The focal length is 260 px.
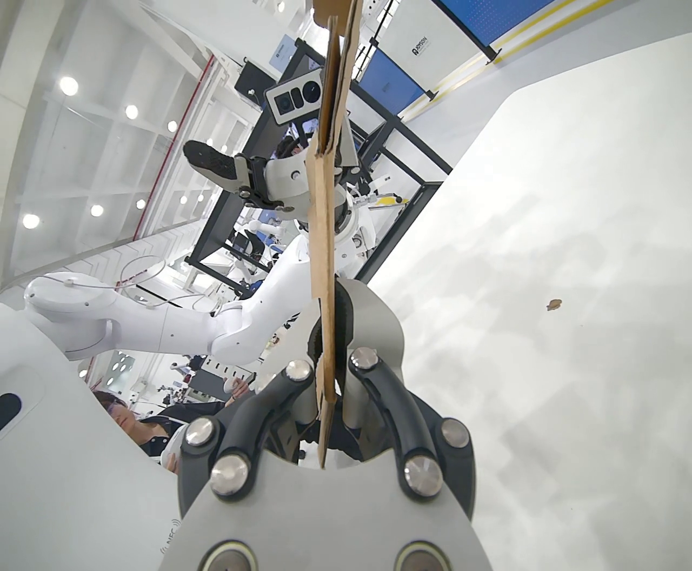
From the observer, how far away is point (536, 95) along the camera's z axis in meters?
0.41

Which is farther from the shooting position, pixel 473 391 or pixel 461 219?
pixel 461 219

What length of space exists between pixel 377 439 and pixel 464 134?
80.40 inches

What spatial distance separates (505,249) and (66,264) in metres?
5.33

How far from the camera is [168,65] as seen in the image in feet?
11.93

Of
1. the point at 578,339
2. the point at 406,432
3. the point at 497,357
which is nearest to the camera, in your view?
the point at 406,432

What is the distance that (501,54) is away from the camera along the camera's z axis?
5.648 feet

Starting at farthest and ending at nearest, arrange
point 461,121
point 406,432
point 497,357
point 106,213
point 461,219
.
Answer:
1. point 106,213
2. point 461,121
3. point 461,219
4. point 497,357
5. point 406,432

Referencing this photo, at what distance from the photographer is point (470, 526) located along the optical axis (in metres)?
0.05

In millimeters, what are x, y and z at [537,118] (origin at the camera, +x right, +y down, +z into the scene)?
(308, -258, 383)

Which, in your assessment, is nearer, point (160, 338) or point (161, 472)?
point (161, 472)

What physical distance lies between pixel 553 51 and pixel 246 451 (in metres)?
2.03

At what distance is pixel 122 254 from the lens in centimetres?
420.1

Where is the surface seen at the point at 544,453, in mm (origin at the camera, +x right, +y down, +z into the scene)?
(160, 131, 196)

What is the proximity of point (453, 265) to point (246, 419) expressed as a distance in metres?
0.39

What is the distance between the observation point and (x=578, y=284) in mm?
236

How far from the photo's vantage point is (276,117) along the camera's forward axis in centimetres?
26.0

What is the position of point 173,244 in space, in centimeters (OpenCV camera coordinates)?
(-310.4, -75.2, 488.0)

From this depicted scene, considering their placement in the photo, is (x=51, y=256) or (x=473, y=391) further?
(x=51, y=256)

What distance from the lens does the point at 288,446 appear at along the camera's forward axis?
0.08 meters

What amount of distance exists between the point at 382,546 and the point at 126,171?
550.6 cm

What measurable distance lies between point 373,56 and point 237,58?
5.111 ft

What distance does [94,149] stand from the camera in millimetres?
3338
